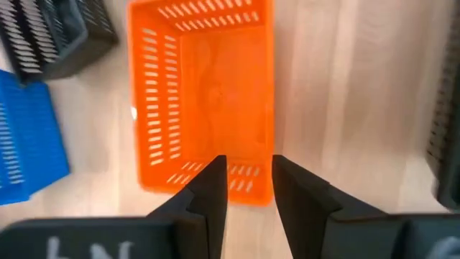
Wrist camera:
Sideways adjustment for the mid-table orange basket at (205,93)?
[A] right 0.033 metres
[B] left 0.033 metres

B

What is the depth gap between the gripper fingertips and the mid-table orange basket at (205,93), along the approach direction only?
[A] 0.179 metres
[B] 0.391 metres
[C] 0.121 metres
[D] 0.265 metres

C

